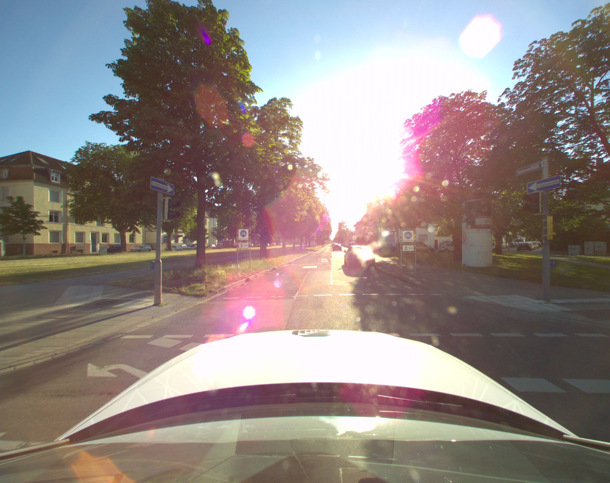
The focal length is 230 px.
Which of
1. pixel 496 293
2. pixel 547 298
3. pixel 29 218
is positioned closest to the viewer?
pixel 547 298

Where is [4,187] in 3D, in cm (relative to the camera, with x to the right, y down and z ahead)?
(-4616, -826, 3625)

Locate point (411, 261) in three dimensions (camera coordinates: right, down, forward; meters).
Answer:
(8.61, 1.60, 18.55)

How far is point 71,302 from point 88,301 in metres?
0.40

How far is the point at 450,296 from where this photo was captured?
7067 millimetres

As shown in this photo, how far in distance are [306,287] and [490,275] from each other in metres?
8.41

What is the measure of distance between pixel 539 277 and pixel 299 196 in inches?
857

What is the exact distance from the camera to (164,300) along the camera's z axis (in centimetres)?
664

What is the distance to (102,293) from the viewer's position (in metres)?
7.60

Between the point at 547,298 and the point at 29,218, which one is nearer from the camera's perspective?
the point at 547,298

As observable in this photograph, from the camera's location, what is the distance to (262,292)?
811 centimetres

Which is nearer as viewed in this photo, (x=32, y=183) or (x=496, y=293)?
(x=496, y=293)

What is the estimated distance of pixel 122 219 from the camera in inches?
1262

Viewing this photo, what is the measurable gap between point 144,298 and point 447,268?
1486 cm

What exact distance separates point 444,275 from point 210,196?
13.2 m

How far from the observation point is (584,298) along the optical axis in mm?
6212

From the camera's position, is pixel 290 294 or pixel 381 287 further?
pixel 381 287

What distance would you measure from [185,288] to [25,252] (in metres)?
29.7

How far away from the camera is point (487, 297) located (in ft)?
21.9

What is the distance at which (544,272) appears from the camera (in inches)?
424

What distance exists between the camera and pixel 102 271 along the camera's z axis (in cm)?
1396

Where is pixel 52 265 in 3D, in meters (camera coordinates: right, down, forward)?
(-20.56, 1.89, 19.17)

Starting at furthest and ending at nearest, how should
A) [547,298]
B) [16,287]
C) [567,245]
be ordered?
1. [567,245]
2. [16,287]
3. [547,298]
